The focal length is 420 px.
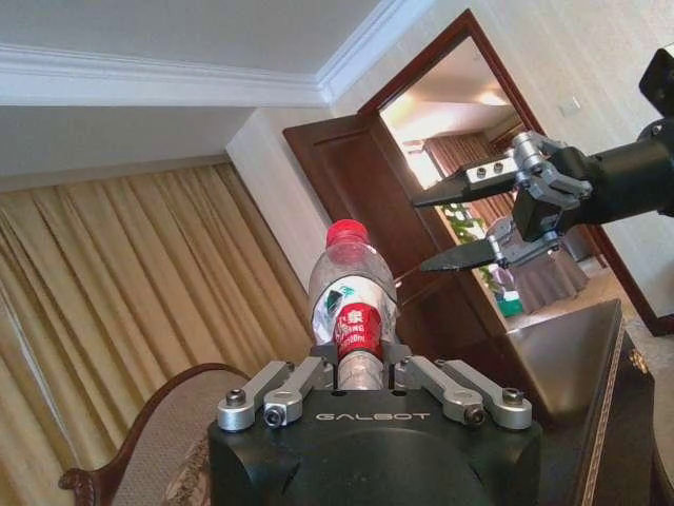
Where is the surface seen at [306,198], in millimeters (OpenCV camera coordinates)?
(-189, -354, 2462)

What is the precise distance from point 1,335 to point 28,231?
577 mm

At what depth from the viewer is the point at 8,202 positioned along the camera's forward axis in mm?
2152

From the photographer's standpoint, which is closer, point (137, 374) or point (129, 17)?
point (129, 17)

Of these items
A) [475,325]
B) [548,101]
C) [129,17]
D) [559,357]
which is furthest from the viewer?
[475,325]

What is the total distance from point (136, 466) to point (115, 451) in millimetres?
550

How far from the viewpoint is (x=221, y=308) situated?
8.977ft

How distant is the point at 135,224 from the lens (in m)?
2.568

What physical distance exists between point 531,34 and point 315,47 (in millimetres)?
1274

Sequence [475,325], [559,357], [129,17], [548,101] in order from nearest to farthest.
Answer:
[559,357]
[129,17]
[548,101]
[475,325]

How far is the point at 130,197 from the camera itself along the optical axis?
261.6 centimetres

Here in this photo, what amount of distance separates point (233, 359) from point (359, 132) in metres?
1.676

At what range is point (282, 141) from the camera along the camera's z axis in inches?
99.23

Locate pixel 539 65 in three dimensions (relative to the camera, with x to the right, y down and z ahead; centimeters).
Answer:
(106.4, -102.0, 217.9)

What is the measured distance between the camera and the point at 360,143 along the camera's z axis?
8.747ft

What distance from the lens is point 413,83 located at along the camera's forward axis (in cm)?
263.4

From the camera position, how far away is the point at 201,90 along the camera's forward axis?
2240mm

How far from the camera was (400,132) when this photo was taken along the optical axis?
2890 mm

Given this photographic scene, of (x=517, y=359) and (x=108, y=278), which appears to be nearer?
(x=517, y=359)

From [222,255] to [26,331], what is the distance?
1.220 m

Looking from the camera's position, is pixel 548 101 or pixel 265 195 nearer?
pixel 548 101

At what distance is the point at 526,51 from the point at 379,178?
1051 mm

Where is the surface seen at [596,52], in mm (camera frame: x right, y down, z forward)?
(1266, -1014, 2020)
